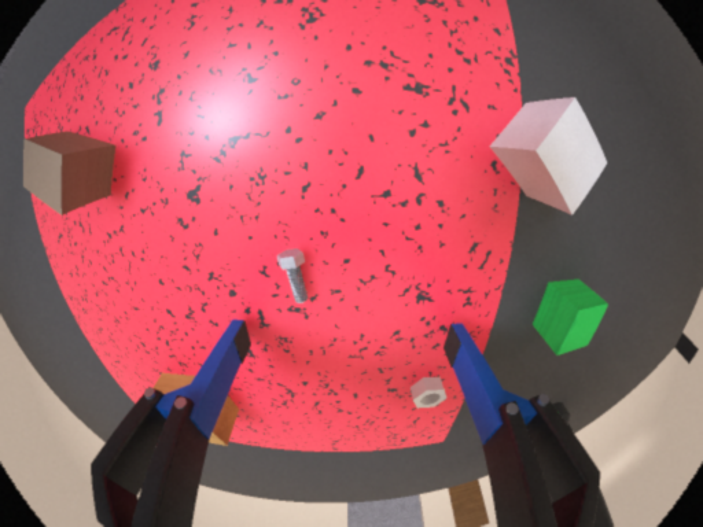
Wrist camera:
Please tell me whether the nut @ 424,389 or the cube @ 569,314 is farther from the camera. the nut
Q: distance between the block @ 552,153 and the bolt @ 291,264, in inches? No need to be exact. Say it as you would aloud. four inches
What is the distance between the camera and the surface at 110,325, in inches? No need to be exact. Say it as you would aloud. five inches
